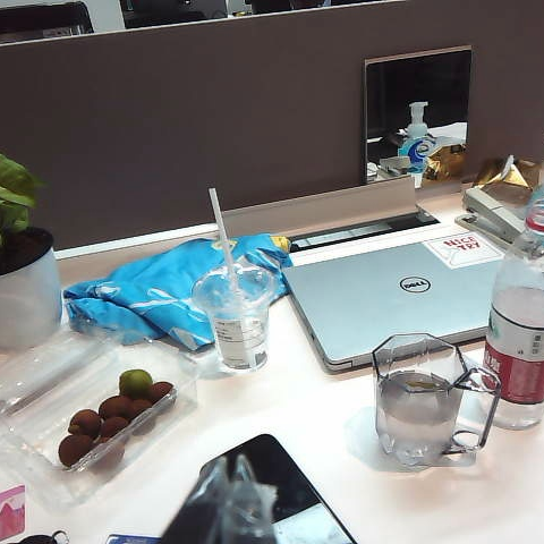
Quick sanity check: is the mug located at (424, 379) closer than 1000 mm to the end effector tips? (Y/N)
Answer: Y
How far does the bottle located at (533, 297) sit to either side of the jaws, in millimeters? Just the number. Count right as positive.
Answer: +219
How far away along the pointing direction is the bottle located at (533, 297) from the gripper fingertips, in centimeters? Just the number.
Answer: 30.7
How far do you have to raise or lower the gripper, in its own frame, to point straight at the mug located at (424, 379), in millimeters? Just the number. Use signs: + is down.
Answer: +247
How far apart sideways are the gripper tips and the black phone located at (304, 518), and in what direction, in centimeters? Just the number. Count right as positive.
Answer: +2.8
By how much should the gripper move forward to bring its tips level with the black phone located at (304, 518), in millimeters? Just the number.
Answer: 215
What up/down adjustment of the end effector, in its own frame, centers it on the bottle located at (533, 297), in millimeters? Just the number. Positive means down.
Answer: +149
